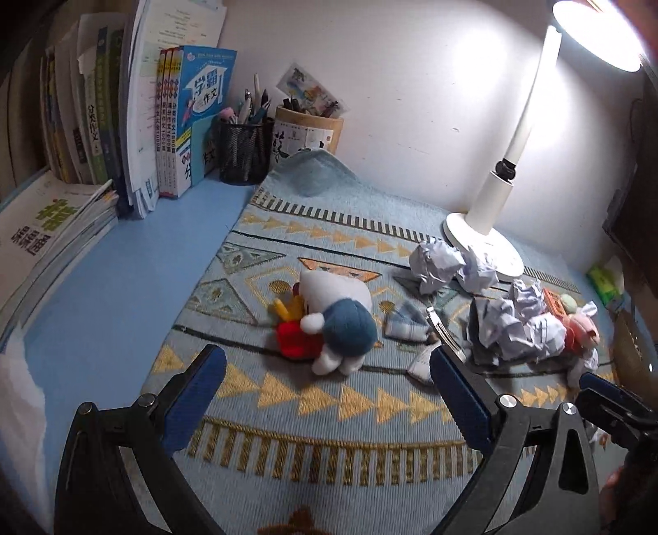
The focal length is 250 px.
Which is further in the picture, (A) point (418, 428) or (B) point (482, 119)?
(B) point (482, 119)

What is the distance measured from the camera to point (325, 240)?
27.5 cm

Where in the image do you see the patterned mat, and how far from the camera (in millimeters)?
[288,420], 136 millimeters

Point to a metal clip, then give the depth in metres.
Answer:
[411, 325], 0.196 metres

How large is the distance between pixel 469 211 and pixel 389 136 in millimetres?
175

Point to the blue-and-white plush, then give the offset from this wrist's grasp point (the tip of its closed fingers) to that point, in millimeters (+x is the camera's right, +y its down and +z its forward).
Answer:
(333,319), offset (5, -8, 20)

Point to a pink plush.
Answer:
(582,329)

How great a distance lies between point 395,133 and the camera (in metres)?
0.336

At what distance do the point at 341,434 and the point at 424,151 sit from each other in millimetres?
393

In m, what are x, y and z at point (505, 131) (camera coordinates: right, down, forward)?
(0.300, -0.241, 0.294)

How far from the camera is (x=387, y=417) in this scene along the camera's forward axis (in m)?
0.148

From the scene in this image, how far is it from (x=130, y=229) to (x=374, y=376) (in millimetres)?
299

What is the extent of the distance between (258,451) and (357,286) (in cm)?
13.4

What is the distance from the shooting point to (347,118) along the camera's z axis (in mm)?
328

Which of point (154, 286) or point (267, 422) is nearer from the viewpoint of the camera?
point (267, 422)

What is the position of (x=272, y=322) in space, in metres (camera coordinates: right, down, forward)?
(-0.041, 0.036, 0.187)

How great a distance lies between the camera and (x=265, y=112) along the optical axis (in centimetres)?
27.8

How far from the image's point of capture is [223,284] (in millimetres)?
203

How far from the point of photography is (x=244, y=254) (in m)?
0.234

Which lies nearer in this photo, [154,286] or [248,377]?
[248,377]

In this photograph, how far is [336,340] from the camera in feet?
0.481
